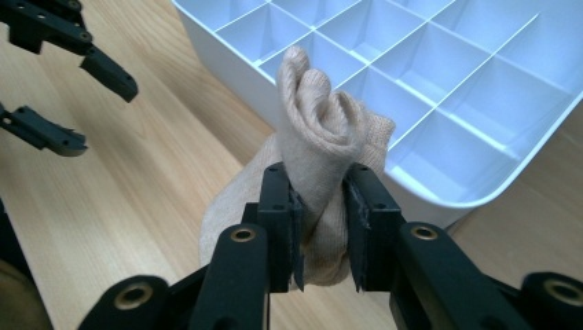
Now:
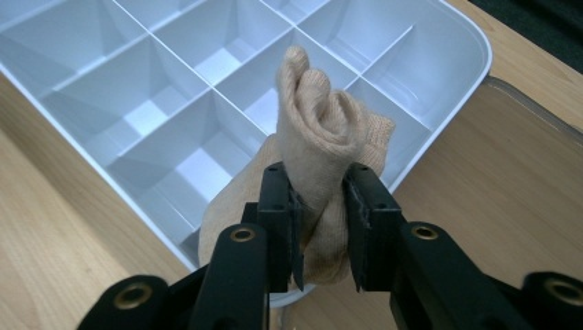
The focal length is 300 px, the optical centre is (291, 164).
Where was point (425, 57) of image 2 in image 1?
[550, 42]
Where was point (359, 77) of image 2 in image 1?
[493, 55]
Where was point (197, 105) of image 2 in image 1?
[355, 79]
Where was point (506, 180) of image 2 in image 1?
out of view
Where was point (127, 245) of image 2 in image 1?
hidden
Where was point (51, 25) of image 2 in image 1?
[236, 32]
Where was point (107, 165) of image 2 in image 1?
hidden
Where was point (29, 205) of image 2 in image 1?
[213, 164]
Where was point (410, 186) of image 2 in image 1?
[543, 159]
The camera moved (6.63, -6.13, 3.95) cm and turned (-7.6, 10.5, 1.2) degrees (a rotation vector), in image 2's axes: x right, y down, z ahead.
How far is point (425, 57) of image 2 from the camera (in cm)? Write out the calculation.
Same point in image 1: (550, 42)
Lens distortion: small
With the camera's turn undone = (550, 42) rotated by (7.6, -10.5, -1.2) degrees = (476, 8)
Disparity in x = 476 - 425 = 51 px
Pixels from centre = 476 - 291 = 185 px
Depth = (focal length × move right - pixels from centre × move ahead) / disparity = (300 × 6.63 - 185 × 3.95) / 51 = (1989 - 730.75) / 51 = 1258.25 / 51 = 24.7 cm
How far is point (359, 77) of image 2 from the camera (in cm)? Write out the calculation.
Same point in image 1: (493, 55)
Lens distortion: small
With the camera's turn undone = (493, 55) rotated by (7.6, -10.5, -1.2) degrees = (427, 17)
Disparity in x = 427 - 359 = 68 px
Pixels from centre = 427 - 291 = 136 px
Depth = (focal length × move right - pixels from centre × move ahead) / disparity = (300 × 6.63 - 136 × 3.95) / 68 = (1989 - 537.2) / 68 = 1451.8 / 68 = 21.3 cm
